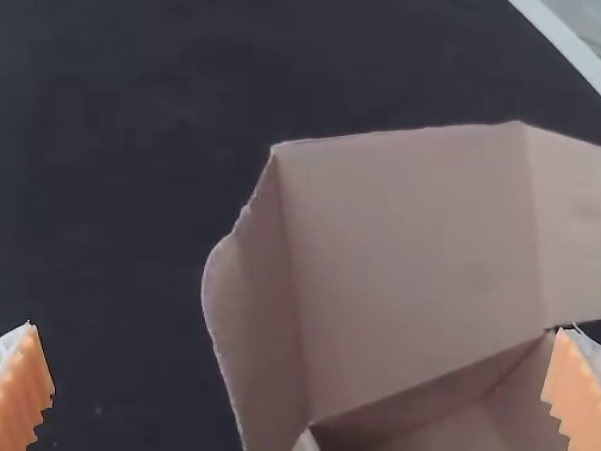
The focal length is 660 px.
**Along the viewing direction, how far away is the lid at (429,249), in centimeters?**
Roughly 32.4 centimeters.

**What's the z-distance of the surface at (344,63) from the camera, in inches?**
The surface at (344,63) sits about 26.4 inches away.

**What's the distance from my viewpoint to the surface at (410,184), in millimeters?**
The camera is 319 millimeters from the surface at (410,184).

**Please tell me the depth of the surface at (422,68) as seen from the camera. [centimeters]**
It's 70.7 centimeters away.

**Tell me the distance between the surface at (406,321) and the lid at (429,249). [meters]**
Roughly 0.038 meters.

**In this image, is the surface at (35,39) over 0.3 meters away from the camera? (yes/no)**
Yes

